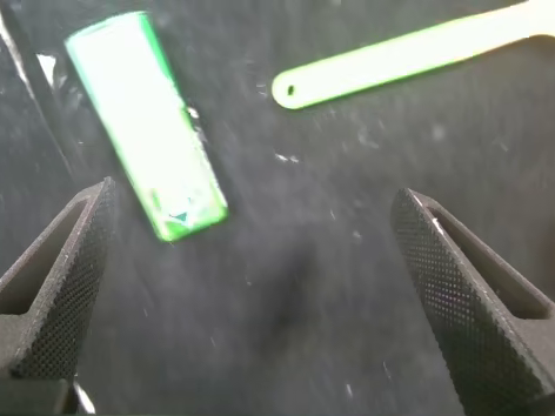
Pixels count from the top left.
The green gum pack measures 1.2 in across.
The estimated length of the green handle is 4.5 in.
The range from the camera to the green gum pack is 5.2 in.
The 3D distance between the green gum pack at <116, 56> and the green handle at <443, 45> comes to 5.1 in.
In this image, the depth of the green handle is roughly 6.1 in.
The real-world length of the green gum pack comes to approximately 3.2 in.
